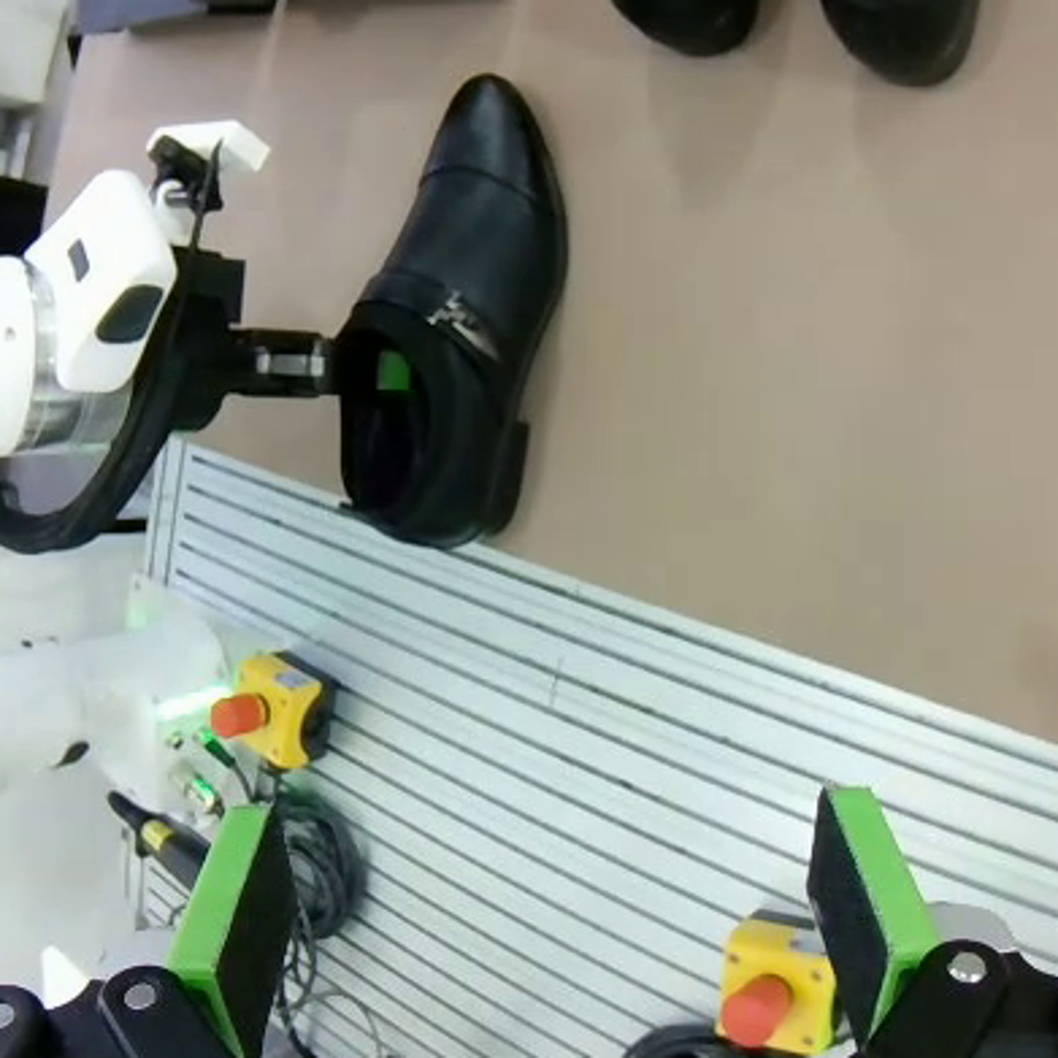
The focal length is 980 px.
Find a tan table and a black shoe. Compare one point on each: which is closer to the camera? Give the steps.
Tan table: at (997, 388), depth ≈ 42.0 cm
Black shoe: at (477, 236), depth ≈ 51.4 cm
Compare the depths: 42.0 < 51.4
Answer: tan table
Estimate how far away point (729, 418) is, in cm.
49.8
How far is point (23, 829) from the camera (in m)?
1.113
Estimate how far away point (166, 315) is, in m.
0.391
